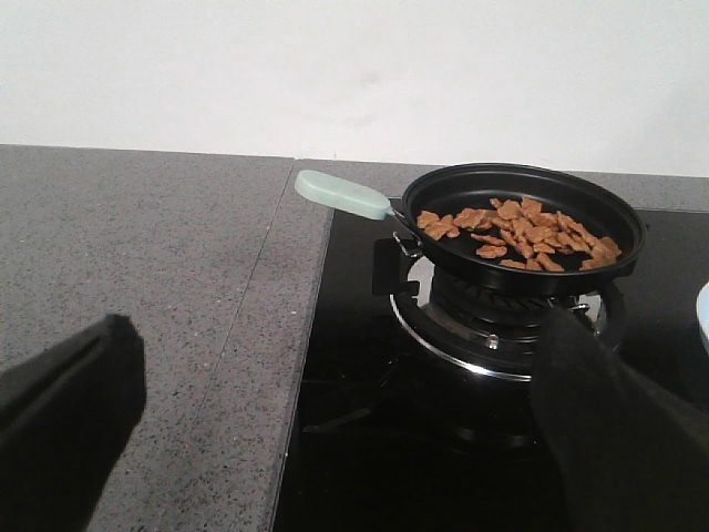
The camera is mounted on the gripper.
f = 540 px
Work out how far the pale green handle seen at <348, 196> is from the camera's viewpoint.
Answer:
34.8 centimetres
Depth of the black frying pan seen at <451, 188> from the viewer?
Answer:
45.2 centimetres
